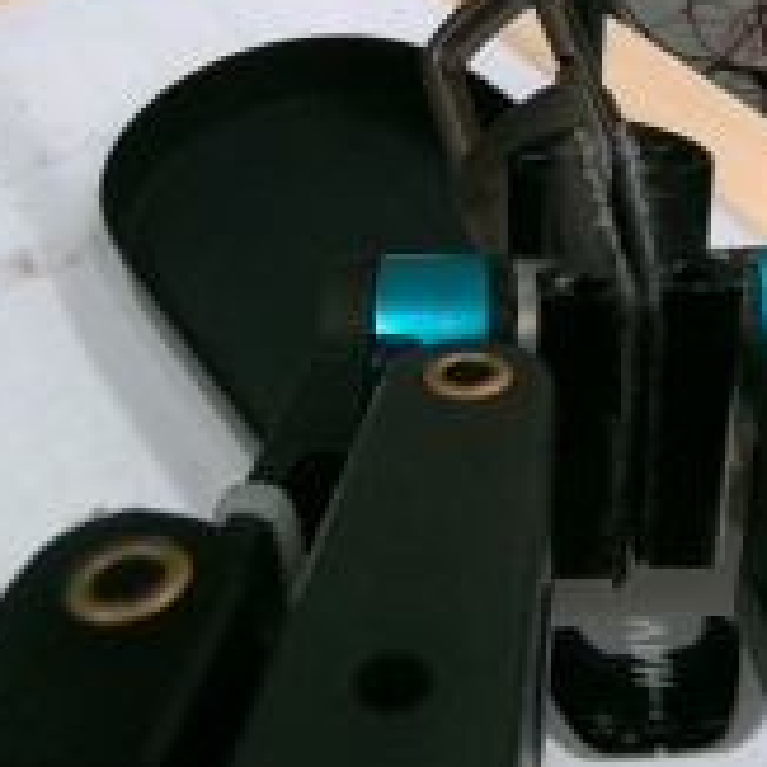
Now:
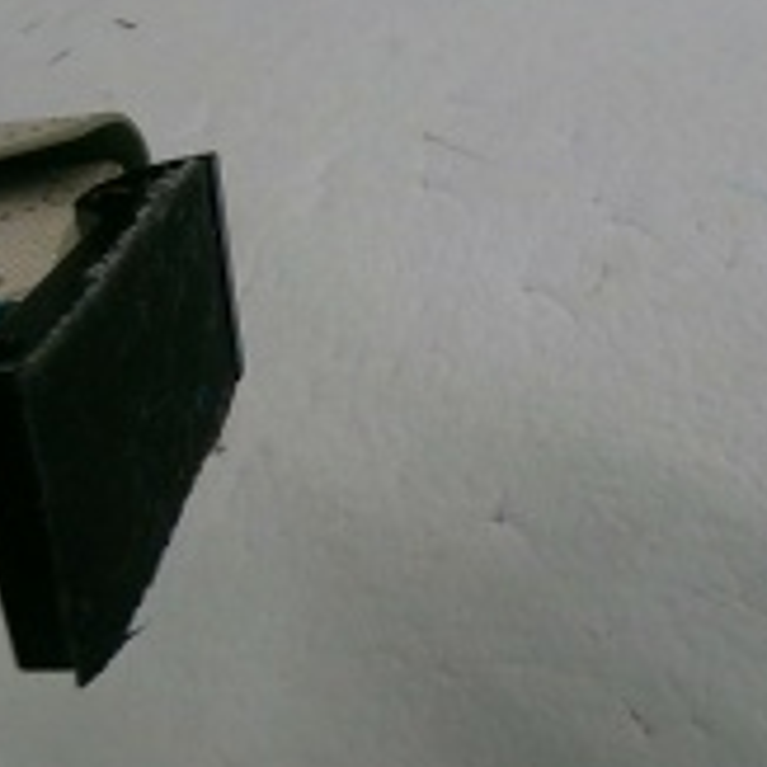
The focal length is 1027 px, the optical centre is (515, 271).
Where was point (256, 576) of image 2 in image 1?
out of view
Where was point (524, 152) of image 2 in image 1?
out of view
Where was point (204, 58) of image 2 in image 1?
out of view
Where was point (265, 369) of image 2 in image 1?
out of view
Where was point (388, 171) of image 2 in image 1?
out of view
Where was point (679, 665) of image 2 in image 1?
out of view
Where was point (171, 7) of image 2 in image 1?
out of view
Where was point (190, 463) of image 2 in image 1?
on the gripper
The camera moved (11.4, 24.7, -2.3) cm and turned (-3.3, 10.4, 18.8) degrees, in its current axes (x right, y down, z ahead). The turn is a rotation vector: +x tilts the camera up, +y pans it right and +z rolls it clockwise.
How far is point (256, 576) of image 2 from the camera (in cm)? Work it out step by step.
Same point in image 1: out of view, so can't triangulate
Depth ≈ 13.6 cm
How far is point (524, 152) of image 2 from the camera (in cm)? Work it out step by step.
Same point in image 1: out of view, so can't triangulate
Depth ≈ 18.0 cm
